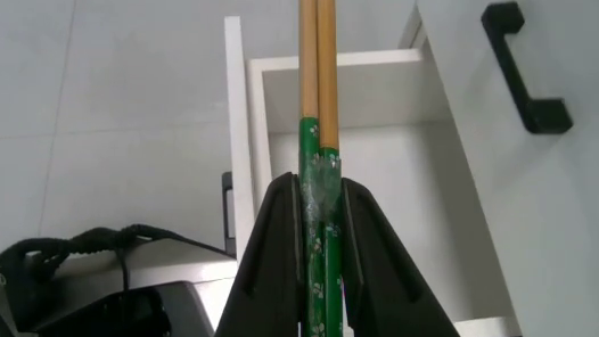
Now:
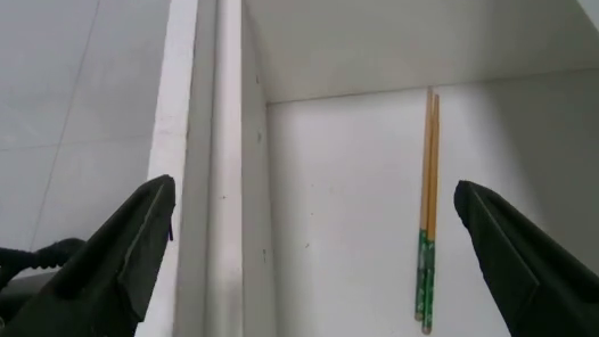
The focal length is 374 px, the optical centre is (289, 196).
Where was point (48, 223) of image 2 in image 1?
[58, 207]
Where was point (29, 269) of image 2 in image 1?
[73, 253]
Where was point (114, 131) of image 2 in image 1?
[110, 121]
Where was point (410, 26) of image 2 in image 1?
[369, 92]
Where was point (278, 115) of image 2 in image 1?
[274, 142]
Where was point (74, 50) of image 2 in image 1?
[60, 38]
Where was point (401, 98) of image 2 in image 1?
[363, 130]
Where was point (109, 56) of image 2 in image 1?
[97, 45]
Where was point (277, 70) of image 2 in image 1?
[275, 115]
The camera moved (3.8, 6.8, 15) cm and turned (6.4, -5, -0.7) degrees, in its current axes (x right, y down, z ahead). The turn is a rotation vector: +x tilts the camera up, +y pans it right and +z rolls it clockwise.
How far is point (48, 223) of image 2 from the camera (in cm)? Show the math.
Match in image 1: (58, 207)
Lens distortion: small
With the camera's turn undone = (58, 207) rotated by (-6.4, 5, 0.7) degrees = (99, 245)
Shift in x = 99 − 48 = 51 px
Pixels from centre = 99 − 289 = -190 px
Depth = (focal length × move right − pixels from centre × move ahead) / shift = (374 × 3.8 − (-190) × 15) / 51 = (1421.2 − (-2850)) / 51 = 4271.2 / 51 = 83.7 cm
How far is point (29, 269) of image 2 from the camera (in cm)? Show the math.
Match in image 1: (73, 253)
Lens distortion: small
With the camera's turn undone = (73, 253) rotated by (-6.4, 5, 0.7) degrees = (109, 291)
Shift in x = 109 − 29 = 80 px
Pixels from centre = 109 − 289 = -180 px
Depth = (focal length × move right − pixels from centre × move ahead) / shift = (374 × 3.8 − (-180) × 15) / 80 = (1421.2 − (-2700)) / 80 = 4121.2 / 80 = 51.5 cm
